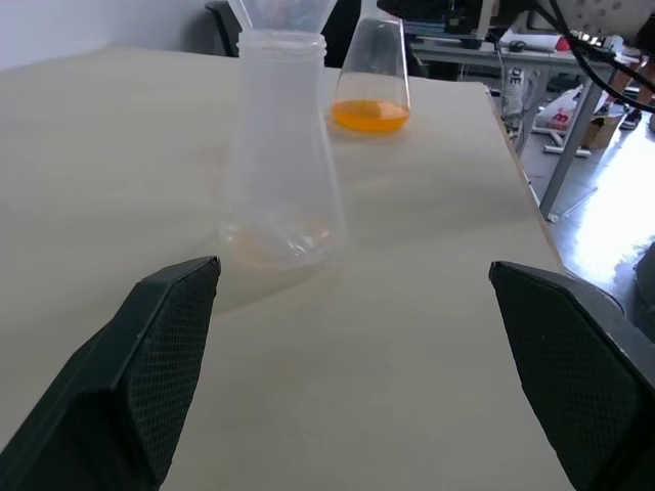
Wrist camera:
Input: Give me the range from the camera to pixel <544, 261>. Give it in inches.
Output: It's 10.9 in away.
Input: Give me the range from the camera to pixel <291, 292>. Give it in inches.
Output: It's 9.2 in away.
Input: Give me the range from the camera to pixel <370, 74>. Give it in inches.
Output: It's 16.2 in away.
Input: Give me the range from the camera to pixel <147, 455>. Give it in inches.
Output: It's 2.4 in away.
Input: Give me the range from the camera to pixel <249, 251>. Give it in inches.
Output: It's 10.0 in away.
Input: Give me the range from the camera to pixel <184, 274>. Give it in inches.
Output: It's 3.2 in away.
